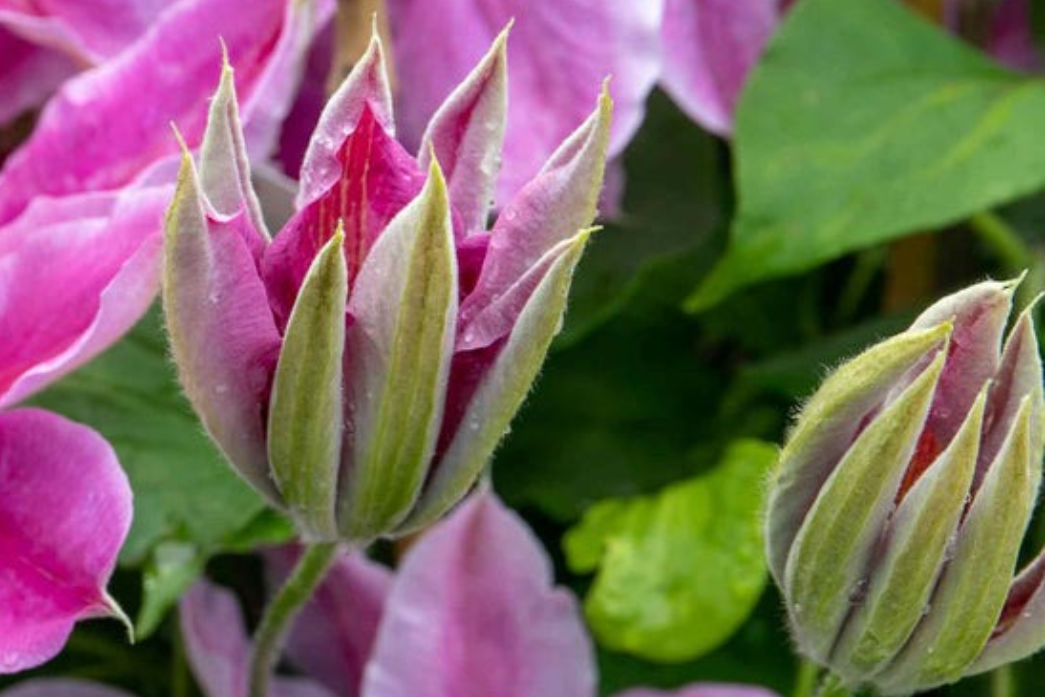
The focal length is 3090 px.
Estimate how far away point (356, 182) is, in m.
0.321
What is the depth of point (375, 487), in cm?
32.3
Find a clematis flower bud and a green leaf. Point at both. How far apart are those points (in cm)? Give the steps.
Clematis flower bud: pixel (371, 300), depth ≈ 31.3 cm
Green leaf: pixel (157, 445), depth ≈ 39.5 cm
Difference across the image ≈ 3.2 cm
Depth difference = 39.5 - 31.3 = 8.2 cm
Distance = sqrt(difference across the image^2 + depth difference^2) = sqrt(3.2^2 + 8.2^2) = 8.8 cm
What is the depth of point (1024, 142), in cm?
42.4
